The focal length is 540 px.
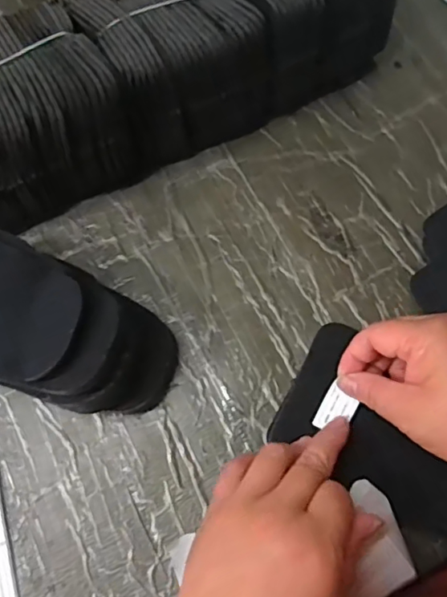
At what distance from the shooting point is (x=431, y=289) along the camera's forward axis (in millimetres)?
394

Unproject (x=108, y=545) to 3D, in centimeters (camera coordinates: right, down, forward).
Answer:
(-7.8, 16.8, 37.5)

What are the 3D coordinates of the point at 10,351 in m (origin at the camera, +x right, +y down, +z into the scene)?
(-0.138, 0.034, 0.351)

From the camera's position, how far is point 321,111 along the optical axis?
480 mm

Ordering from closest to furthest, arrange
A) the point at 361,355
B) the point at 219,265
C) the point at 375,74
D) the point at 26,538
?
1. the point at 361,355
2. the point at 26,538
3. the point at 219,265
4. the point at 375,74

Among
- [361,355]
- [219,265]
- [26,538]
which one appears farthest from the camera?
[219,265]

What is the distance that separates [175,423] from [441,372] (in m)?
0.194

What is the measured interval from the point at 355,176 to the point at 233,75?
0.135m

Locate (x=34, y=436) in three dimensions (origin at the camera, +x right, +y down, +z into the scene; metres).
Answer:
(-0.139, 0.102, 0.402)

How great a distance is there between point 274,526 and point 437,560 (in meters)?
0.159

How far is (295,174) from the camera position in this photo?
462mm

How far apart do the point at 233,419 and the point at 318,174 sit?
218mm

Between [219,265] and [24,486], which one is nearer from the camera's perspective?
[24,486]

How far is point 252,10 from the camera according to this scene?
0.394 meters

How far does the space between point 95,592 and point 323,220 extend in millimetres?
320

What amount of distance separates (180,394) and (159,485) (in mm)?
65

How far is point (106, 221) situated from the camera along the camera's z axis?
45.5 centimetres

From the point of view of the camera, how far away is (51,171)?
41.0cm

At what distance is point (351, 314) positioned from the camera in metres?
0.420

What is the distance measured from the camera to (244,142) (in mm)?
475

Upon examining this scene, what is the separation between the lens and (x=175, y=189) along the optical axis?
1.517 ft

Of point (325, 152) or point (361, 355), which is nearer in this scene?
point (361, 355)
